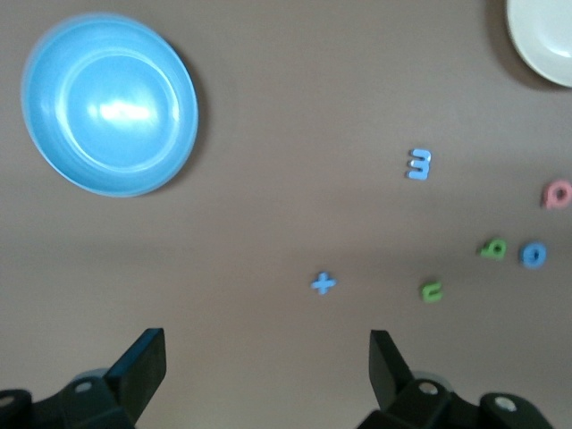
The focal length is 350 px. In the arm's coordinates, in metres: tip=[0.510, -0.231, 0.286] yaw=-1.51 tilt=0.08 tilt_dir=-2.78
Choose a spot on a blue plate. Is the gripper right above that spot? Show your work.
Blue plate: pixel (110, 107)
Where the gripper would land: (276, 230)
Gap right in the picture: about -0.195 m
Gap up in the picture: about 0.156 m
Picture right, in the arm's axes = (cos(yaw), sin(yaw)) = (cos(-1.51), sin(-1.51)) = (0.061, -0.998)
Picture up, in the arm's axes = (-sin(yaw), cos(yaw)) = (0.998, 0.061)
Move = gap right * picture right + gap up * picture up = -0.195 * (0.061, -0.998) + 0.156 * (0.998, 0.061) = (0.144, 0.204) m
New position = tip + move = (0.510, -0.231) + (0.144, 0.204) = (0.654, -0.027) m
Distance to move = sqrt(0.144^2 + 0.204^2) = 0.250 m
Lined up (within 0.02 m)? 0.250 >= 0.02, so no
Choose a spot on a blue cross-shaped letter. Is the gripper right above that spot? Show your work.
Blue cross-shaped letter: pixel (324, 281)
Where the gripper would land: (276, 230)
Gap right in the picture: about 0.064 m
Gap up in the picture: about -0.070 m
Picture right, in the arm's axes = (cos(yaw), sin(yaw)) = (cos(-1.51), sin(-1.51)) = (0.061, -0.998)
Picture up, in the arm's axes = (-sin(yaw), cos(yaw)) = (0.998, 0.061)
Move = gap right * picture right + gap up * picture up = 0.064 * (0.061, -0.998) + (-0.070) * (0.998, 0.061) = (-0.066, -0.068) m
New position = tip + move = (0.510, -0.231) + (-0.066, -0.068) = (0.444, -0.299) m
Distance to move = sqrt((-0.066)^2 + (-0.068)^2) = 0.095 m
Lined up (within 0.02 m)? 0.095 >= 0.02, so no
